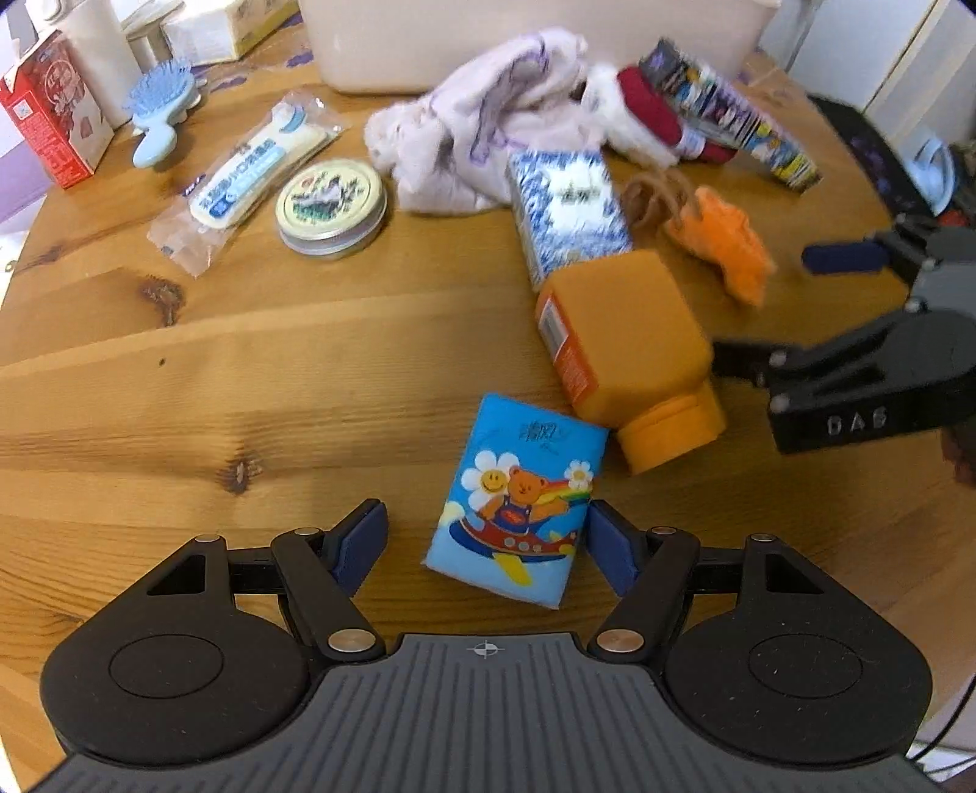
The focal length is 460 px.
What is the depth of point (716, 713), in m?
0.042
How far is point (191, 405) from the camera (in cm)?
17.5
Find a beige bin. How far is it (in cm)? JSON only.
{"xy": [367, 45], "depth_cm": 19.5}
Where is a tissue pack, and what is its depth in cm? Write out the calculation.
Pixel: (513, 516)
Opposite edges: (489, 590), (549, 411)
Size in the image = √((549 - 489)² + (590 - 411)²) = 189 px
Real size ≈ 6.5 cm
Distance from the camera = focal length · real size / size in the image = 460 · 6.5 / 189 = 15.8 cm
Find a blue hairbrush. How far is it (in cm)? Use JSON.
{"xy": [160, 100], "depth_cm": 21.5}
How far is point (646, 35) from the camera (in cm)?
17.7
